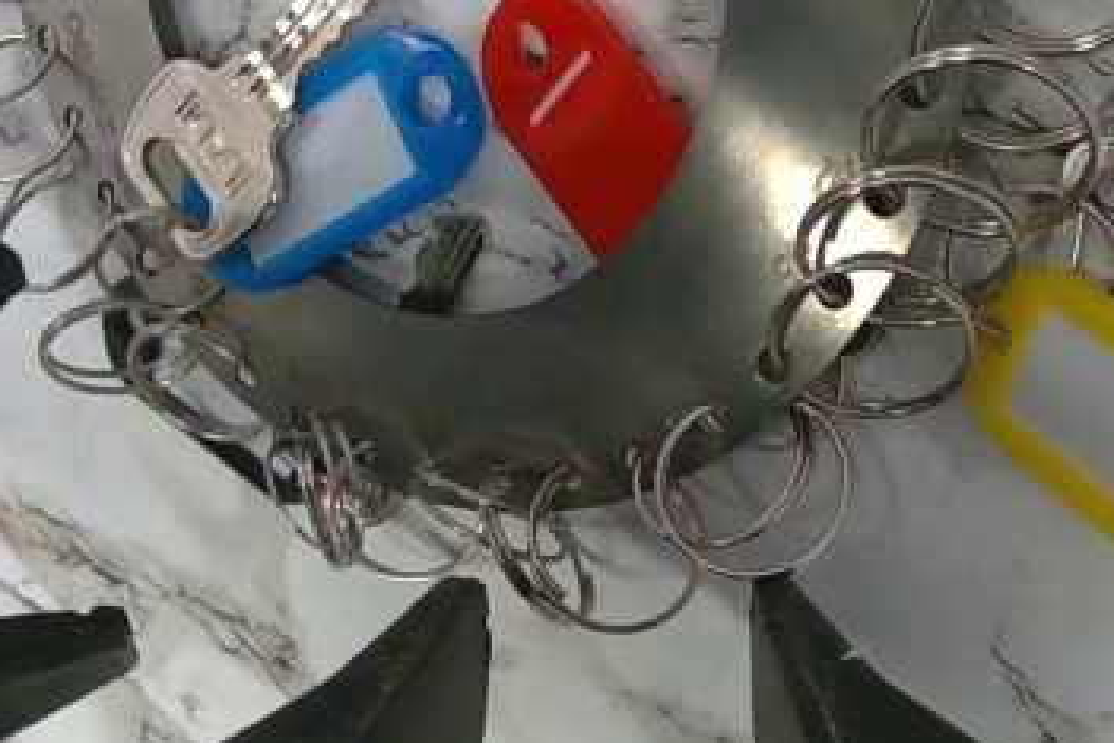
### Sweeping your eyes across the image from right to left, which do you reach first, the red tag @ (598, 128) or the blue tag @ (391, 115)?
the red tag

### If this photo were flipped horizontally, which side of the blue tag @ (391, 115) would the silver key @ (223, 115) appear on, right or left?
right

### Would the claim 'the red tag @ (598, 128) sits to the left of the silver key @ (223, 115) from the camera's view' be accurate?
no

